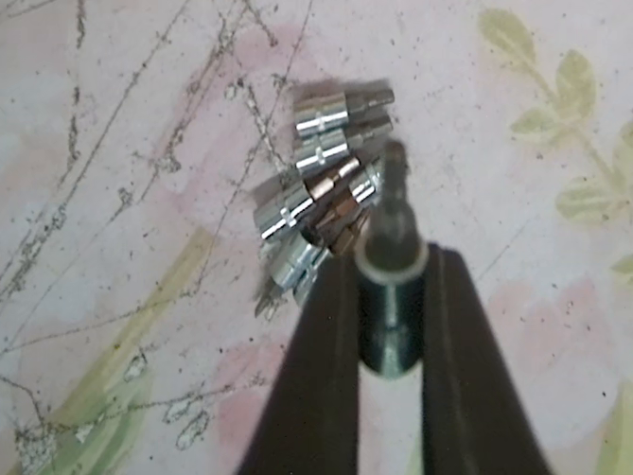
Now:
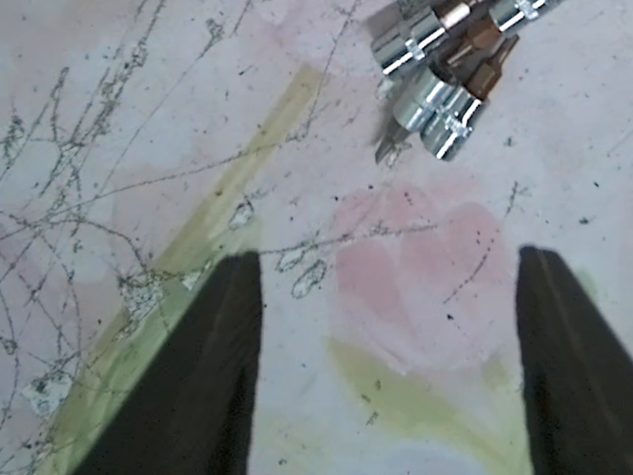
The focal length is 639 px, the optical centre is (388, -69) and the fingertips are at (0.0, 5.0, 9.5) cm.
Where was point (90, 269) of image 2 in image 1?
out of view
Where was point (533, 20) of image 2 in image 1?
[385, 192]
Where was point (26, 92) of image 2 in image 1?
out of view
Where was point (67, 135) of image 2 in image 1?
out of view
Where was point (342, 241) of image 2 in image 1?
[224, 392]
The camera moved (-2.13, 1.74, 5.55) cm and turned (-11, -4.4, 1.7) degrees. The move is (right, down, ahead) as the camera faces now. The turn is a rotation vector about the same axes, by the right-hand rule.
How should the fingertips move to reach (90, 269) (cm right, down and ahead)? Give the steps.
In image 1: out of view, so can't triangulate
Depth by eye ≈ 19.9 cm
Right of the camera ≈ -9.3 cm
Down from the camera ≈ 9.9 cm
Offset = (right, down, depth) - fingertips = (-9.3, 9.9, 19.9) - (0.0, 5.0, 9.5) = (-9.3, 4.9, 10.4) cm
Would the fingertips close on that exact spot? no
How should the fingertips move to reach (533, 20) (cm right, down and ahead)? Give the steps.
In image 1: (385, 192)
Lens distortion: small
With the camera's turn undone = (385, 192) rotated by (11, 4.4, -1.7) degrees = (439, 58)
Disparity in x = 439 - 533 = -94 px
Pixels from centre = 439 - 388 = 51 px
Depth = (focal length * move right - pixels from centre * move ahead) / disparity = (639 * (-2.13) - 51 * 5.55) / (-94) = (-1361.07 - 283.05) / (-94) = -1644.12 / (-94) = 17.5 cm
Right of the camera = (x - centre x) * depth / focal length = (533 - 388) * 17.5 / 639 = 4.0 cm
Down from the camera = (y - centre y) * depth / focal length = (20 - (-69)) * 17.5 / 639 = 2.4 cm
Offset = (right, down, depth) - fingertips = (4.0, 2.4, 17.5) - (0.0, 5.0, 9.5) = (4.0, -2.6, 8.0) cm
Would the fingertips close on that exact spot? no
